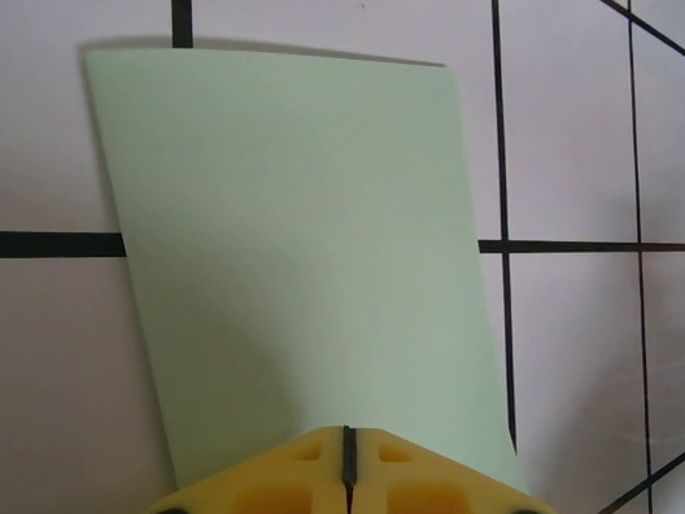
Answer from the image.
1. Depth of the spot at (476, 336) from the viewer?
About 146 millimetres
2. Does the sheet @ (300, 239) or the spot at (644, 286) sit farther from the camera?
The spot at (644, 286)
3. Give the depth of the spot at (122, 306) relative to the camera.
About 86 millimetres
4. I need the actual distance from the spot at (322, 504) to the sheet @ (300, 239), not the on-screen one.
About 57 millimetres
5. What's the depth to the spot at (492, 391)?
About 149 millimetres
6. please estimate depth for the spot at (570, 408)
About 177 millimetres
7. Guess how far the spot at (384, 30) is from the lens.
About 128 millimetres
